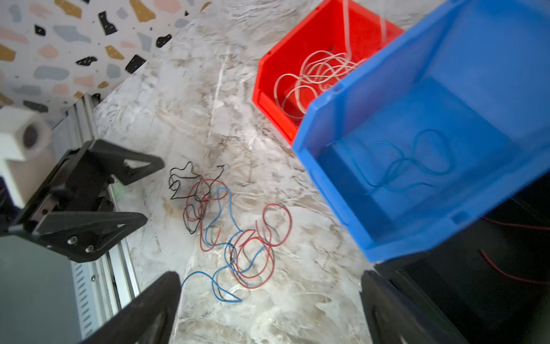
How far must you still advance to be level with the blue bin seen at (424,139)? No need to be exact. 19 centimeters
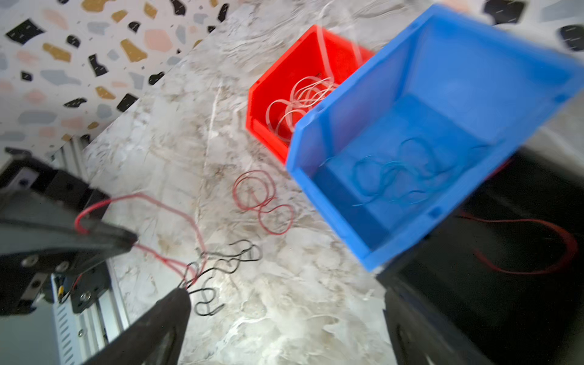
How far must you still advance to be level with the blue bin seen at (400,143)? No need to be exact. 23 centimeters
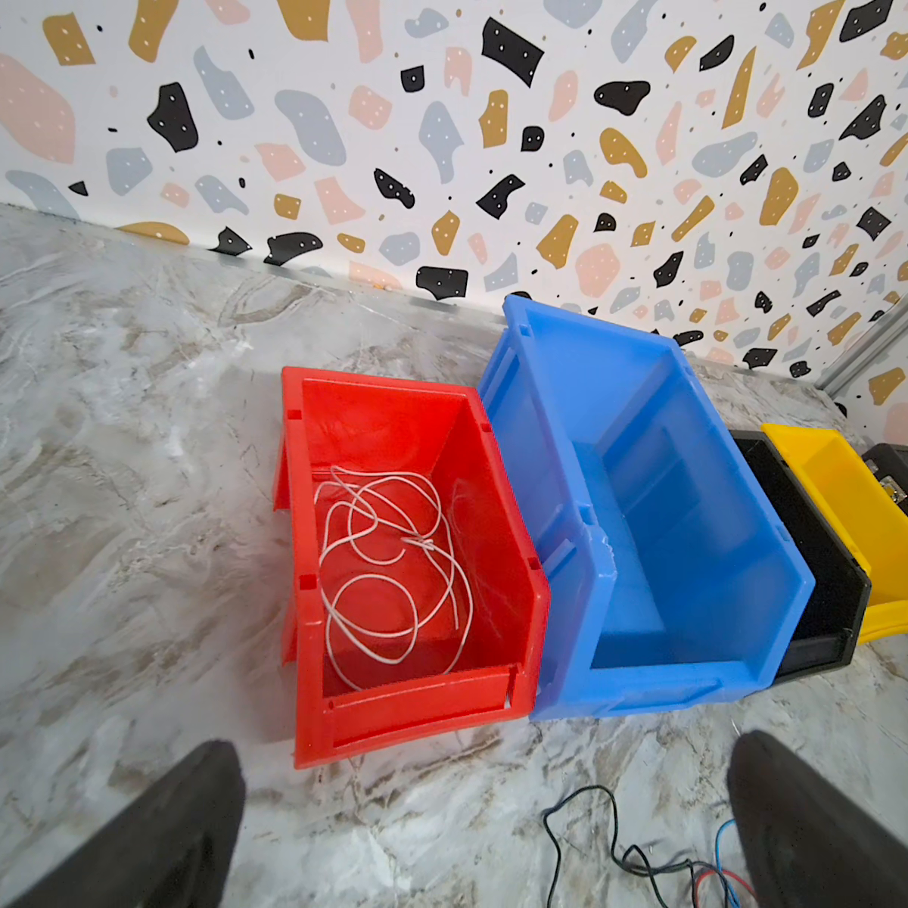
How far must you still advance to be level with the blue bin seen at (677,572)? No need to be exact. 23 centimeters
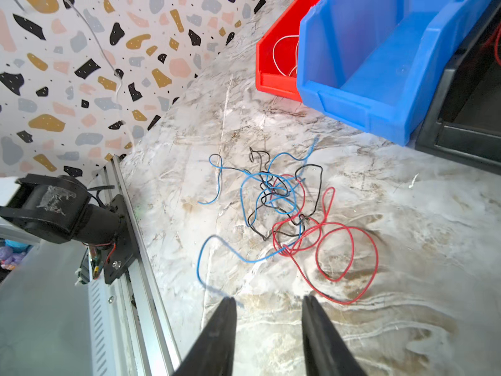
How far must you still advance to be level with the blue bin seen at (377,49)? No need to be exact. 32 centimeters
